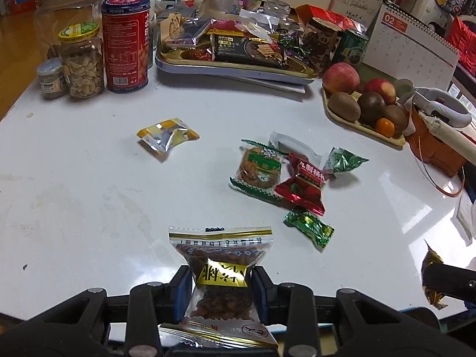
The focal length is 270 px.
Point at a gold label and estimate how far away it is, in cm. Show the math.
Pixel: (216, 273)
Edge pixels: (201, 271), (245, 275)
Apparent size = sqrt((245 - 201)**2 + (275 - 271)**2) = 44 px
Real size ~ 2.2 cm
Depth = focal length * real size / apparent size = 270 * 2.2 / 44 = 13.5 cm
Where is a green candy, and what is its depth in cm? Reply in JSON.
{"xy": [319, 232], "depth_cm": 29.8}
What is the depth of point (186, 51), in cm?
40.0
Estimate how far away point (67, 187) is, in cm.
28.9
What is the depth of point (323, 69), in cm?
52.5
